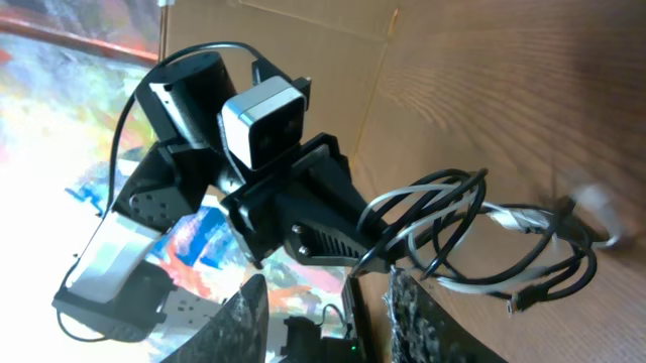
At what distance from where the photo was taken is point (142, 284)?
0.460 metres

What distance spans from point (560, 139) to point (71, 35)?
110.2 cm

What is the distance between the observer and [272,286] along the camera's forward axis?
3.960 ft

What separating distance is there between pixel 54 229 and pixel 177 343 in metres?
0.918

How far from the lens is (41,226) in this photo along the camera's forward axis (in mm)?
1061

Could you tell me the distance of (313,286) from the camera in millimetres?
1211

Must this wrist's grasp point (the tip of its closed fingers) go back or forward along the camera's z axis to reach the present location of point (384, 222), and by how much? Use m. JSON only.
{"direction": "forward", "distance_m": 0.098}

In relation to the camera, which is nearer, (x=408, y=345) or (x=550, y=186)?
(x=408, y=345)

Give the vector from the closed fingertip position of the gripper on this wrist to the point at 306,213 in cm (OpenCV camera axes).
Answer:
(-0.8, -1.5, 10.4)

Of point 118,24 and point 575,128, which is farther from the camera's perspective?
point 118,24

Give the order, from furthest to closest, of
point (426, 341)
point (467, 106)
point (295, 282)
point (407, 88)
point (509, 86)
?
point (295, 282) → point (407, 88) → point (467, 106) → point (509, 86) → point (426, 341)

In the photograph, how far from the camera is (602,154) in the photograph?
23.7cm

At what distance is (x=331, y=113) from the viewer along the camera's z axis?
37.85 inches

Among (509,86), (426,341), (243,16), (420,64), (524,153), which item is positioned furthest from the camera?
(243,16)

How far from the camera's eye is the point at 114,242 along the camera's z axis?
321mm

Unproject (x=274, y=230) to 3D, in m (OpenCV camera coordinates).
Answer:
(-0.030, 0.033, 0.217)

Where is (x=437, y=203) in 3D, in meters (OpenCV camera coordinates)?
(0.060, 0.012, 0.168)

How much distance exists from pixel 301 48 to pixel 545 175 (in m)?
0.741

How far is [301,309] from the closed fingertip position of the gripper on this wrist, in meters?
1.237

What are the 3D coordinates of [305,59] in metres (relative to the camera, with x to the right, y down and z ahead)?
(-0.040, -0.329, 0.898)

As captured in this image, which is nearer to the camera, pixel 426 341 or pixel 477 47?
pixel 426 341

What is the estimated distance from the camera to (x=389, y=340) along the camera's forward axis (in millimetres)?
512

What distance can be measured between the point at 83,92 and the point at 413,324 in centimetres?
112.9

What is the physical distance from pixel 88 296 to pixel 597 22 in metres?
0.581

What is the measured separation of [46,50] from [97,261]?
0.846 metres

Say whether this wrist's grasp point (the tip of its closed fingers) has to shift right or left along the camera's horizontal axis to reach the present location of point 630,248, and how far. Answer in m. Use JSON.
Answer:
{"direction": "right", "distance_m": 0.198}

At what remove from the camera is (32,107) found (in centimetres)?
92.6
